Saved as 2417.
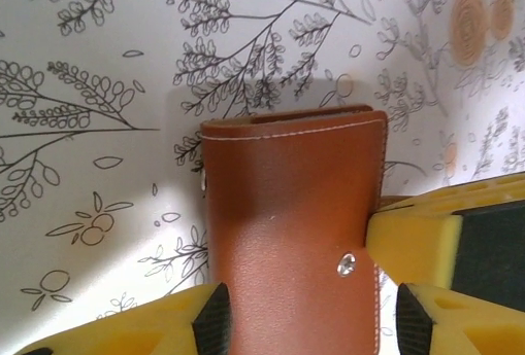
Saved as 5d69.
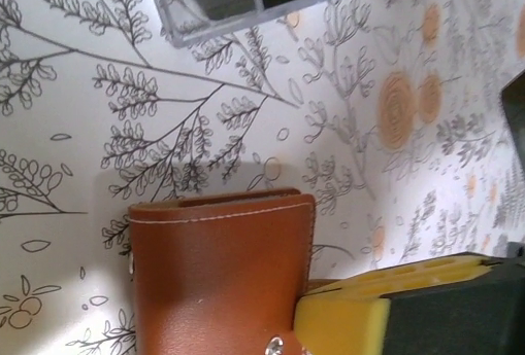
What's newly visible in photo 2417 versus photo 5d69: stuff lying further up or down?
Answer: down
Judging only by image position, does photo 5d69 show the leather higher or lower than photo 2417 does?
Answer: lower
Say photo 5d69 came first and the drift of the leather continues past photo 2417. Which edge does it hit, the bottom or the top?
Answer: the top
